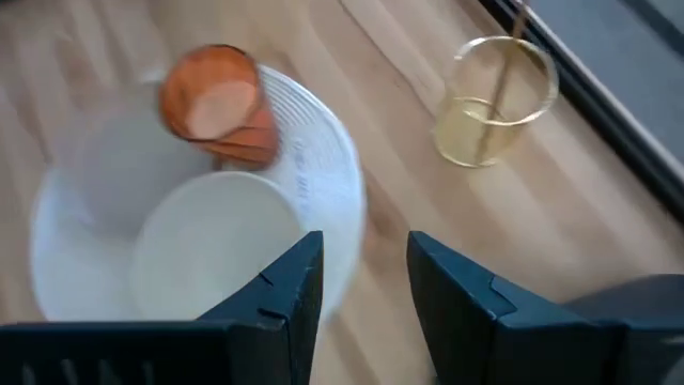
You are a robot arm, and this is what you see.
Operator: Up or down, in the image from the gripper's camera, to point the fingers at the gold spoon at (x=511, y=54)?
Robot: up
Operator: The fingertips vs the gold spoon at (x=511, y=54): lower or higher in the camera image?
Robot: lower
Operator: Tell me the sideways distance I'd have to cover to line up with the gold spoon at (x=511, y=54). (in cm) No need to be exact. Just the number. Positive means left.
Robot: -18
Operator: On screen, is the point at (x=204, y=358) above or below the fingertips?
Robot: below
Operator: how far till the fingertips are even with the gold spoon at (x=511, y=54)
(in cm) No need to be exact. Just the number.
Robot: 33
